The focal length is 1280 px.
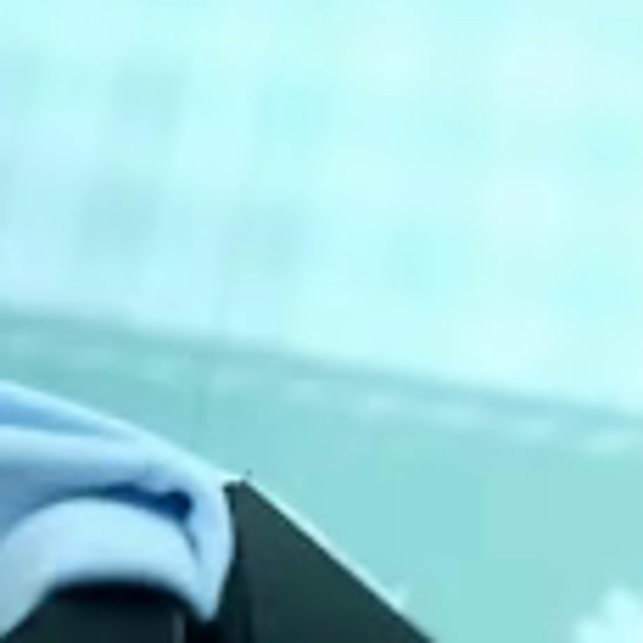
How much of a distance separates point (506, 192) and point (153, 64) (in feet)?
0.641

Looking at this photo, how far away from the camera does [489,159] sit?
643 mm

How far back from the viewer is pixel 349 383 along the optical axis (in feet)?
1.987

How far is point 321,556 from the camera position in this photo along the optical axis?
167mm

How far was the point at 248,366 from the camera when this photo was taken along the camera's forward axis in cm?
61.0

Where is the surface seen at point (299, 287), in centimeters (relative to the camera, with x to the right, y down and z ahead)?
(-1.1, -1.6, 62.3)

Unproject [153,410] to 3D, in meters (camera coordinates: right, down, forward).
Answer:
(-0.080, 0.043, 0.609)

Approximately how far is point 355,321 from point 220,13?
19.0 centimetres

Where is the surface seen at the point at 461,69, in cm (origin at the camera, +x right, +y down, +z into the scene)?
(7.1, -12.9, 66.2)

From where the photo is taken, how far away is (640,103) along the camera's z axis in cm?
65.3

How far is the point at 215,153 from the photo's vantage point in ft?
2.132

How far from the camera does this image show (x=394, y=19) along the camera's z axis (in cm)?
67.5

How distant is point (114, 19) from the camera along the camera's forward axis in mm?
680

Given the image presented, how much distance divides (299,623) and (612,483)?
0.463m

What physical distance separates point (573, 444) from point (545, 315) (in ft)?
0.204

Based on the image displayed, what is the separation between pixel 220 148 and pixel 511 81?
0.151m

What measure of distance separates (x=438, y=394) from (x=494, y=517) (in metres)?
0.061

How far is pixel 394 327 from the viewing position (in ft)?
2.014
